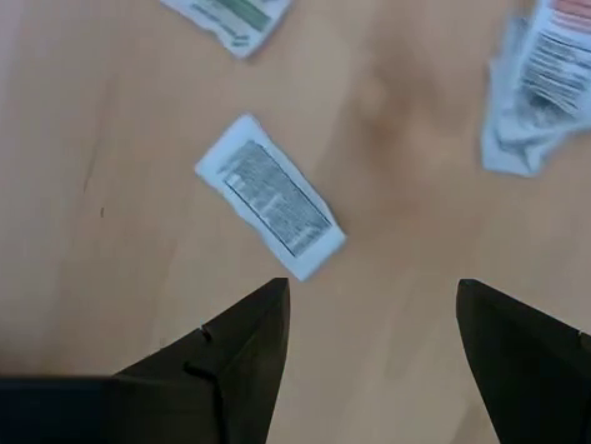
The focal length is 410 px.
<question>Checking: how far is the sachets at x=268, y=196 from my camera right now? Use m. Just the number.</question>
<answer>0.162</answer>
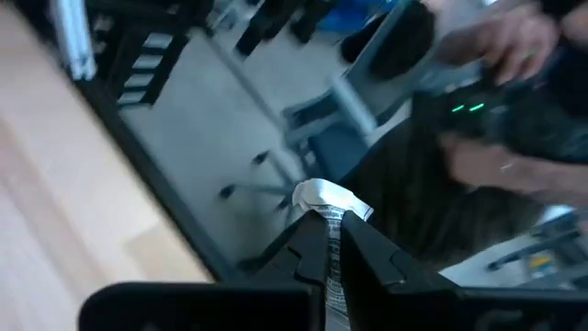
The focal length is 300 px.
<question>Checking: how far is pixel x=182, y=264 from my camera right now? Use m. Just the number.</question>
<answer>0.281</answer>
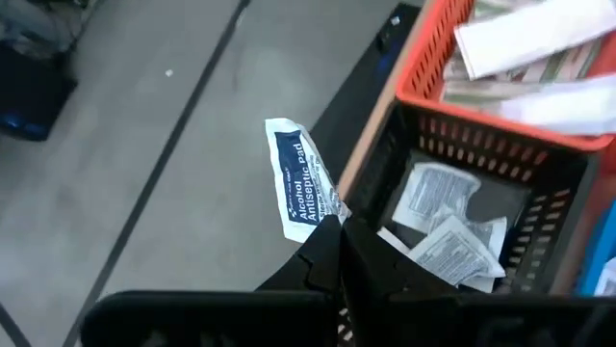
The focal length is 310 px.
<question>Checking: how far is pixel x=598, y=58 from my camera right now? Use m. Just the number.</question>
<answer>0.199</answer>
